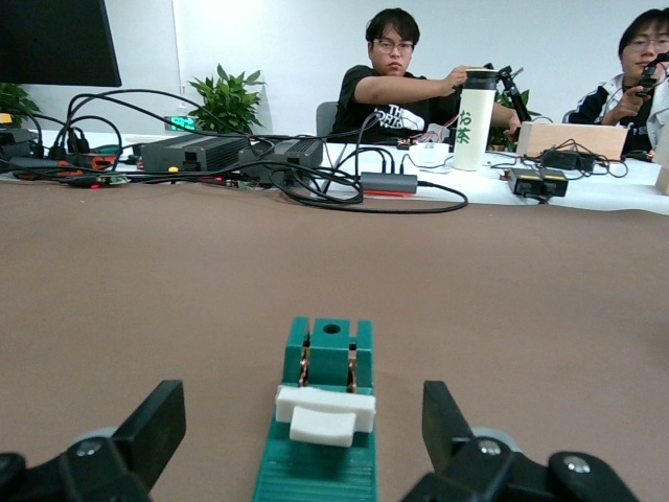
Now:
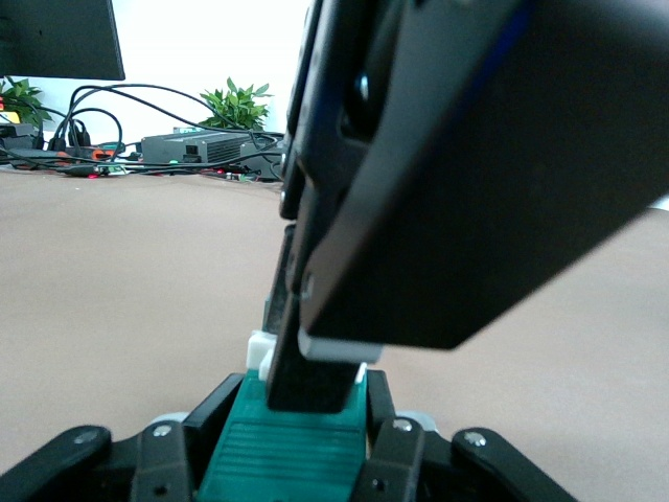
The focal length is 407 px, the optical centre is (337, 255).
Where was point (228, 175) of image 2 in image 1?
[228, 182]
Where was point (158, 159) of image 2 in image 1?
[158, 166]
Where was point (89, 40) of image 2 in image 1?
[84, 47]
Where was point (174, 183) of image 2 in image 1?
[176, 192]
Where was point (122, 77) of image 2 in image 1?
[119, 84]
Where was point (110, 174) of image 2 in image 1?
[112, 183]
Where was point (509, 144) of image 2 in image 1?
moved
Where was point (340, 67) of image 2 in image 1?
moved
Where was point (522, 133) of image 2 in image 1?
moved
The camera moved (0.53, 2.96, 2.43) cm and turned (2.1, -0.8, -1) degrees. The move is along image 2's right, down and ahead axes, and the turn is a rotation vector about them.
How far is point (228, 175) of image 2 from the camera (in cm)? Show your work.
In image 1: (228, 182)
Lens distortion: small
Without the rotation = (228, 182) rotated by (-2.1, 0.8, 1) degrees = (236, 196)
Parallax in y = 196 - 175 = 21 px
Pixels from centre = 196 - 255 = -59 px
Depth = (focal length * move down - pixels from centre * move ahead) / parallax = (407 * 2.96 - (-59) * 2.43) / 21 = (1204.72 - (-143.37)) / 21 = 1348.09 / 21 = 64.2 cm
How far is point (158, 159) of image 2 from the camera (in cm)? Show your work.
In image 1: (158, 166)
Lens distortion: small
Without the rotation = (158, 166) rotated by (-2.1, 0.8, 1) degrees = (167, 179)
Parallax in y = 179 - 159 = 20 px
Pixels from centre = 179 - 255 = -76 px
Depth = (focal length * move down - pixels from centre * move ahead) / parallax = (407 * 2.96 - (-76) * 2.43) / 20 = (1204.72 - (-184.68)) / 20 = 1389.4 / 20 = 69.5 cm
